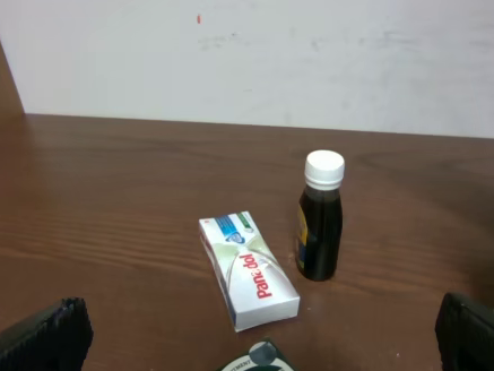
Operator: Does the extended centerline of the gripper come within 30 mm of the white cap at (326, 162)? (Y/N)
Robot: N
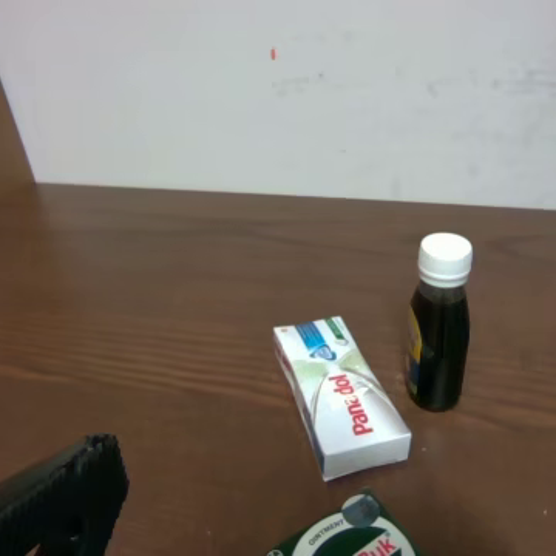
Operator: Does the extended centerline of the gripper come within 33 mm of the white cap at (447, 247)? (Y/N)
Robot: N
